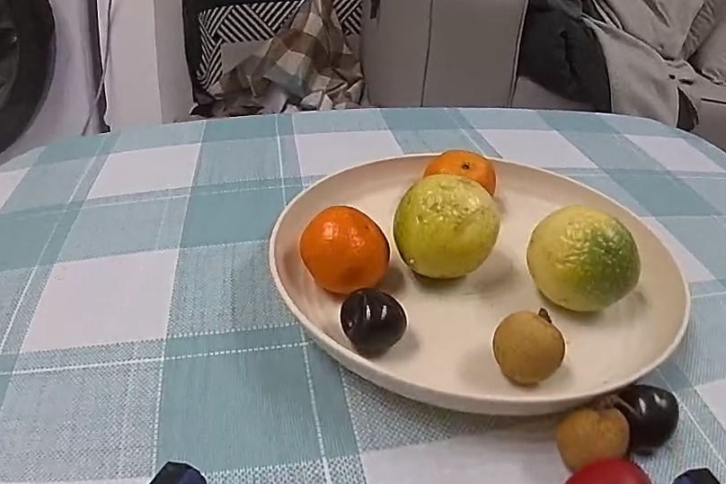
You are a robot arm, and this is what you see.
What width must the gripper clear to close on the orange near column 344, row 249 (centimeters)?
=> Roughly 4.9 cm.
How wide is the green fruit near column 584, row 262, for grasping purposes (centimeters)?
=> Roughly 6.1 cm.
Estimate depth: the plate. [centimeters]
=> Roughly 27.8 cm.
